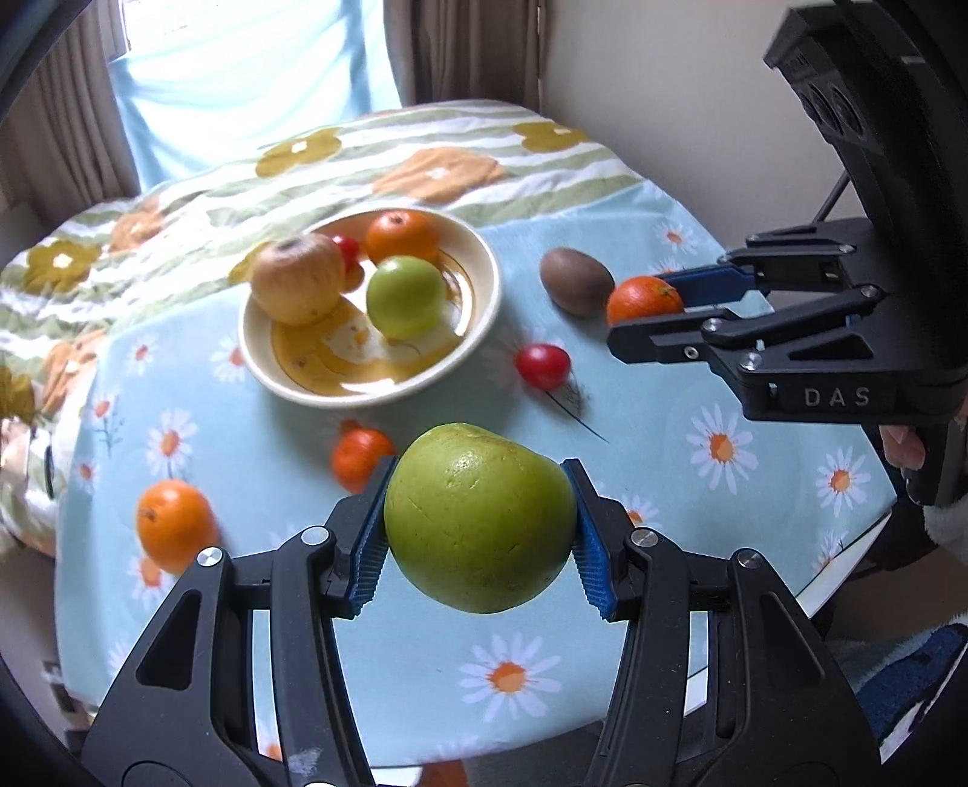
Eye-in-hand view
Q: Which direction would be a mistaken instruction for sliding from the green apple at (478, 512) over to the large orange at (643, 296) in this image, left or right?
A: left
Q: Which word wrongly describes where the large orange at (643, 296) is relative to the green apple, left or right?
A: left
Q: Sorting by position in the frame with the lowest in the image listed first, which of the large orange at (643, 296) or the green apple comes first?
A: the green apple
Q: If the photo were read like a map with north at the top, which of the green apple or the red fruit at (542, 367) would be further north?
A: the red fruit
